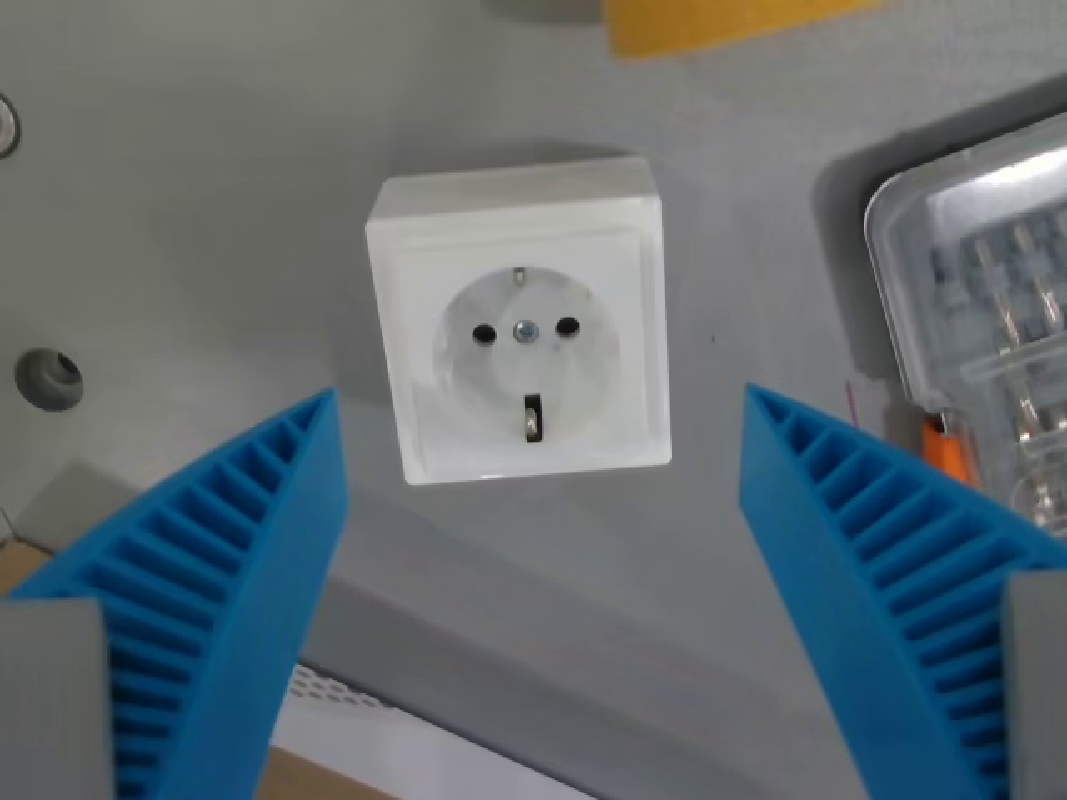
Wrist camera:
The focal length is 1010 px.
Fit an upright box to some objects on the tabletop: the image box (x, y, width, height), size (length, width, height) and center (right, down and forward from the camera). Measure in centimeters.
- white power socket: [367, 157, 305, 328], [6.0, 5.9, 5.0], [-0.2, -2.1, 23.1] cm

